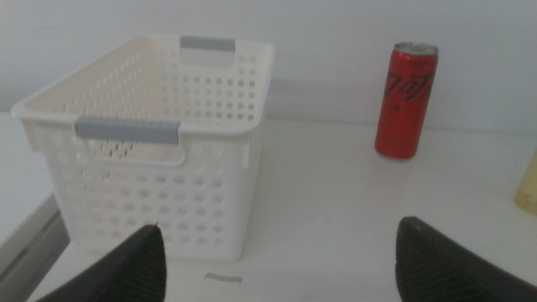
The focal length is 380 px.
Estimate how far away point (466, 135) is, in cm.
61.0
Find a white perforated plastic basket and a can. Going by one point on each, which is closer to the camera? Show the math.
White perforated plastic basket: pixel (146, 170), depth ≈ 28.8 cm
Can: pixel (414, 55), depth ≈ 44.1 cm
Compare the depths: 28.8 < 44.1
Closer to the camera: white perforated plastic basket
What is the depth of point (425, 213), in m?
0.428
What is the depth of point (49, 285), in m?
0.326
